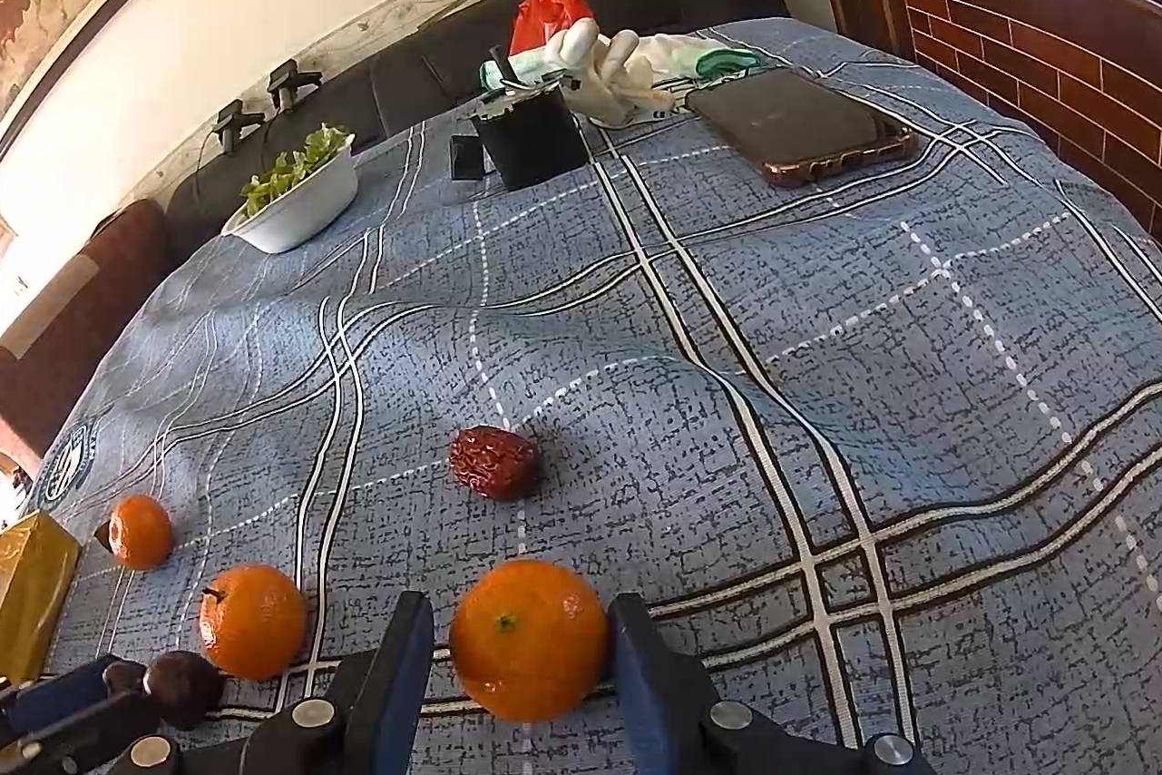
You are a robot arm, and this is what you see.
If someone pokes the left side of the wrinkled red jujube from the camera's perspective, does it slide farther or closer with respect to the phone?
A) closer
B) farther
A

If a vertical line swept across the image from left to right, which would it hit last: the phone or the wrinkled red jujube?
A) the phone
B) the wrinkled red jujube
A

